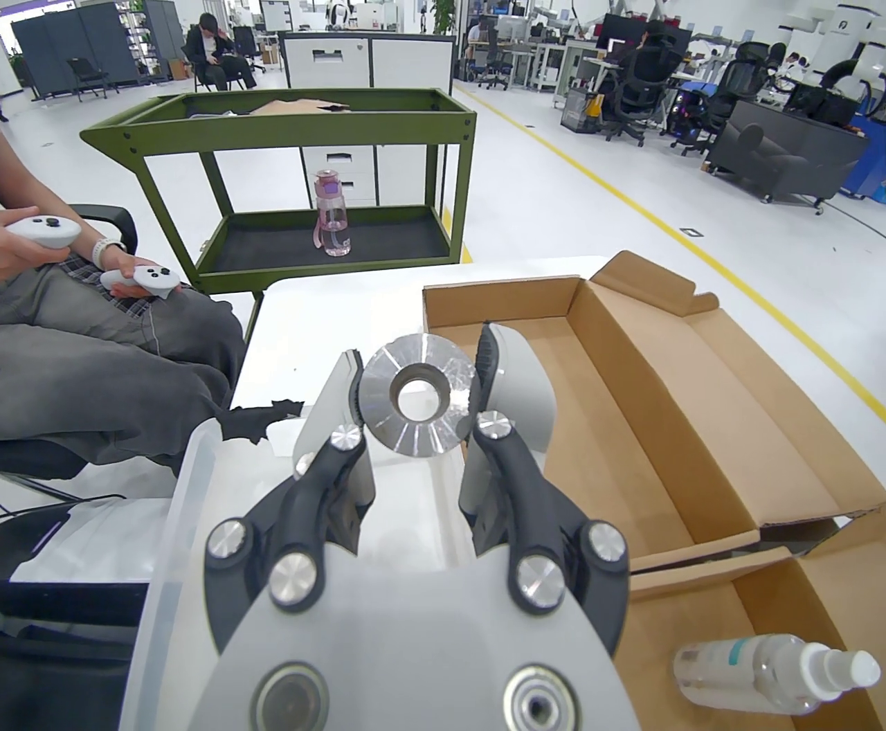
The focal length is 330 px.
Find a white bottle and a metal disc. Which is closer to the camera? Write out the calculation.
White bottle: pixel (702, 666), depth ~ 18.6 cm
Metal disc: pixel (423, 356), depth ~ 11.5 cm
Depths: 11.5 < 18.6
Closer: metal disc
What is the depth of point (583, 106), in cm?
345.7
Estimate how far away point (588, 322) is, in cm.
42.4
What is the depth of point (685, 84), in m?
3.21
